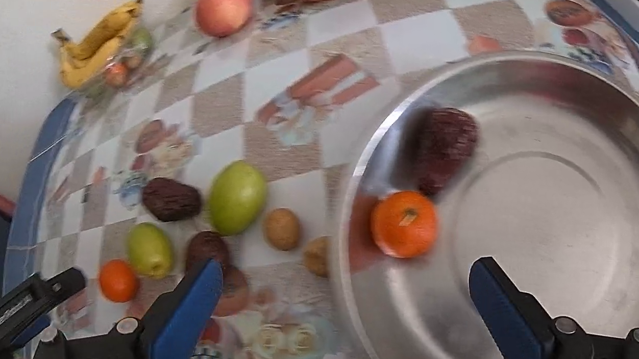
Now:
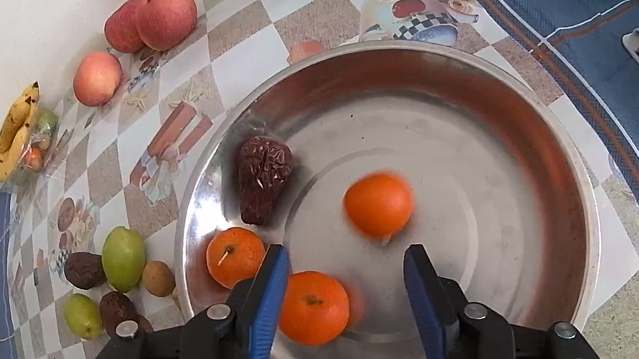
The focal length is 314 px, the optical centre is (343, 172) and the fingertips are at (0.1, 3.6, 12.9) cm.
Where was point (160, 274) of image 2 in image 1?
[291, 224]
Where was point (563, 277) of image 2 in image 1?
out of view
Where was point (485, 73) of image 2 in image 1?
out of view
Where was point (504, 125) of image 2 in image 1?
out of view
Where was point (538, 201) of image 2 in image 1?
out of view
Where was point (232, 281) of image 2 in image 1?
[406, 249]
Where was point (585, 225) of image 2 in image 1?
out of view
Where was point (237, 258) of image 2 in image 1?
[416, 225]
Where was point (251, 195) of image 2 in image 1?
[436, 162]
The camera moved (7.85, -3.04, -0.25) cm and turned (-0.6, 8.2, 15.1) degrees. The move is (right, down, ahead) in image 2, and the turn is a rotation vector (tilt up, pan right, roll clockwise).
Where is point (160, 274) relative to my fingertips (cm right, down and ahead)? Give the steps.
Same point in image 1: (291, 224)
Lens distortion: too large to triangulate
Depth: about 18.1 cm
Right of the camera: about -12.6 cm
Down from the camera: about 7.0 cm
Offset = (right, down, depth) - fingertips = (-12.6, 7.0, 18.1) - (0.1, 3.6, 12.9) = (-12.7, 3.4, 5.2) cm
Is that point where the fingertips would close? no
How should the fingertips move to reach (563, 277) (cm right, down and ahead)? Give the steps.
Same point in image 1: out of view, so can't triangulate
Depth: about 12.3 cm
Right of the camera: about 11.1 cm
Down from the camera: about 5.3 cm
Offset = (right, down, depth) - fingertips = (11.1, 5.3, 12.3) - (0.1, 3.6, 12.9) = (11.0, 1.7, -0.6) cm
Is that point where the fingertips would close? no
